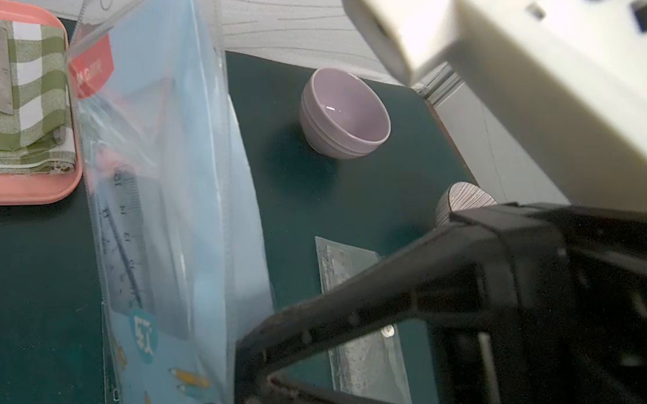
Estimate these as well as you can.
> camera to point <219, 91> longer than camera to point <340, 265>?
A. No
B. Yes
A
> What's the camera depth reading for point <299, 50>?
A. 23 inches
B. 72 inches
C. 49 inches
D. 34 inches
A
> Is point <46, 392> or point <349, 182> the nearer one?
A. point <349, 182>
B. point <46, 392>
B
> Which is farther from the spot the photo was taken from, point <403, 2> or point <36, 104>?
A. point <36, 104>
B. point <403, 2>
A
